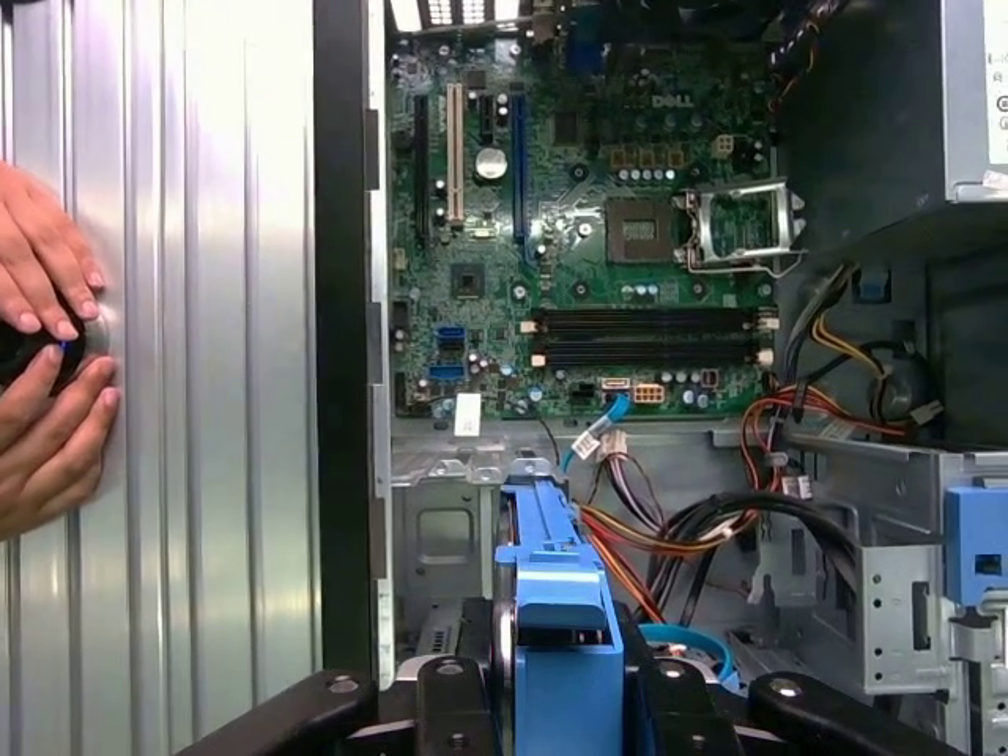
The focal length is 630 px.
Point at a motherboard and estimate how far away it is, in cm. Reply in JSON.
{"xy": [547, 290], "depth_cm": 39.6}
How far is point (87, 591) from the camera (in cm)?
40.5
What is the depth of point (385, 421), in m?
0.245
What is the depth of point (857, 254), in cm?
35.5
